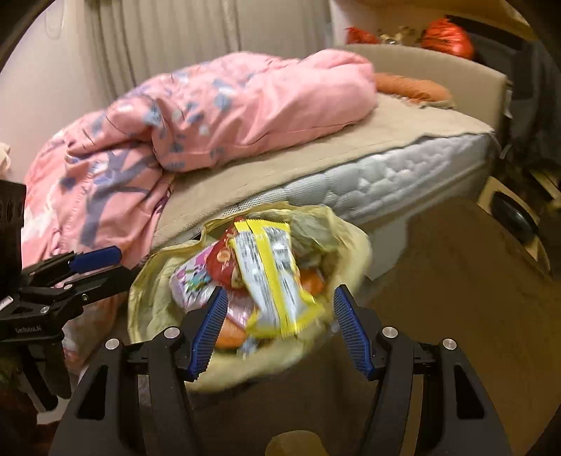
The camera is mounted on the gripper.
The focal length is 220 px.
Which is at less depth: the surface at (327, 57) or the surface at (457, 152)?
surface at (457, 152)
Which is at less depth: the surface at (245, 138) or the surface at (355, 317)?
surface at (355, 317)
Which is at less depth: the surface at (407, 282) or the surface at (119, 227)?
surface at (407, 282)
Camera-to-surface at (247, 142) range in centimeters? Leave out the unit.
33.3
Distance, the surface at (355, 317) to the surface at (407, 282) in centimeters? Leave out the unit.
12.2
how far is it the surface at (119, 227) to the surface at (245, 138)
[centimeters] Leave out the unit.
23.8
